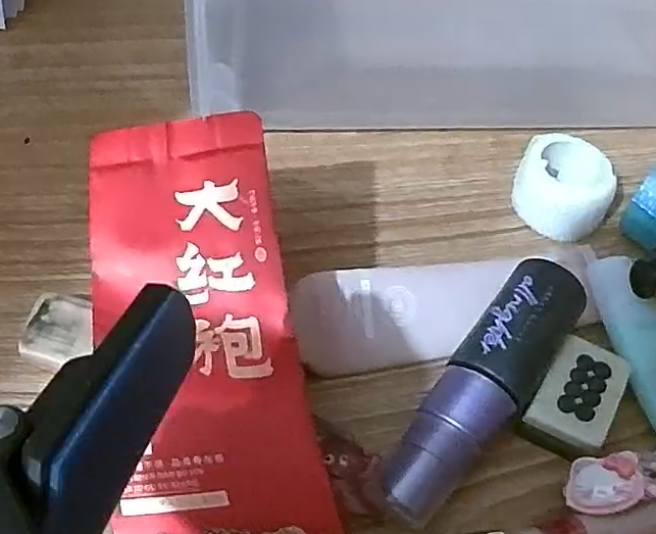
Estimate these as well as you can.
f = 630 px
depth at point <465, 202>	24.2 cm
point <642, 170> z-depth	25.9 cm
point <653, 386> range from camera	17.9 cm
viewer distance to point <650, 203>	20.9 cm
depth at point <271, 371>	15.4 cm
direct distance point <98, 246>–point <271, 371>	6.0 cm
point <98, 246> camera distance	16.9 cm
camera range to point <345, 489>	17.0 cm
